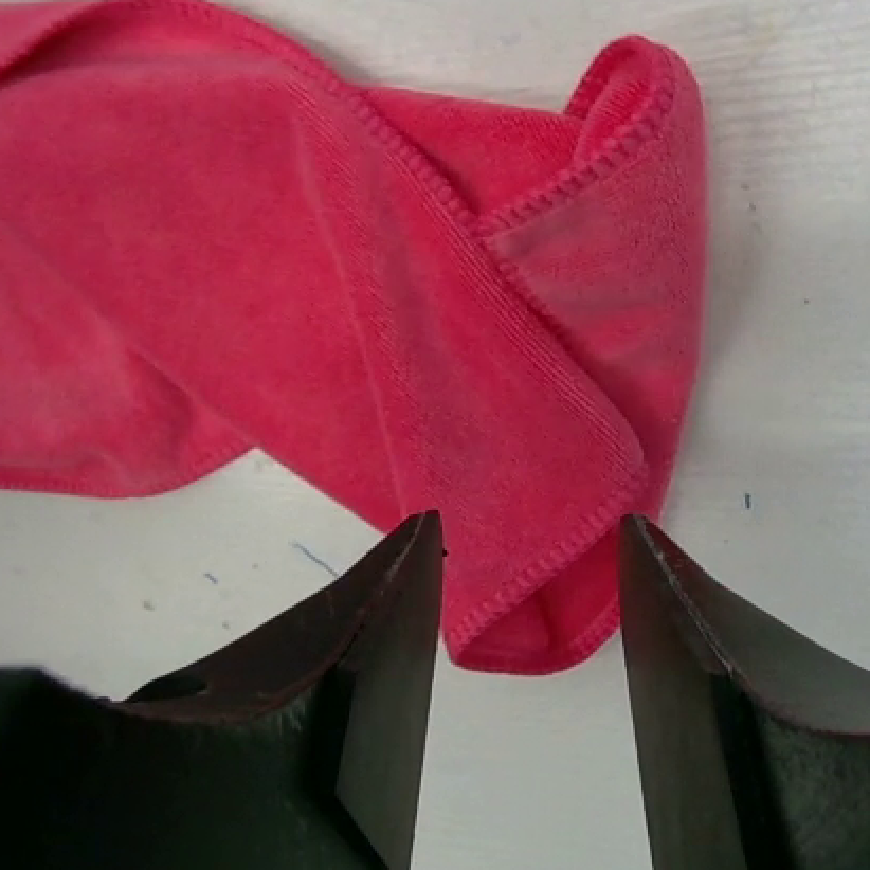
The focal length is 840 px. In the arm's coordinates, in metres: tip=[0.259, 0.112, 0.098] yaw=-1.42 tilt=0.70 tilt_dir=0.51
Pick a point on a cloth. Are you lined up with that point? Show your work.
Cloth: at (149, 250)
Going straight down, the gripper lands at: (605, 447)
Error right in the image ≈ -0.138 m
Error up in the image ≈ 0.048 m
Image right, in the arm's axes = (cos(yaw), sin(yaw)) = (cos(-1.42), sin(-1.42)) = (0.150, -0.989)
Image up, in the arm's axes = (-sin(yaw), cos(yaw)) = (0.989, 0.150)
Move = error right × image right + error up × image up = -0.138 × (0.150, -0.989) + 0.048 × (0.989, 0.150) = (0.027, 0.144) m
Goal = tip + move = (0.259, 0.112) + (0.027, 0.144) = (0.286, 0.256) m
Length of the move = √(0.027² + 0.144²) = 0.147 m
Lined up (within 0.02 m)? 0.147 ≥ 0.02, so no
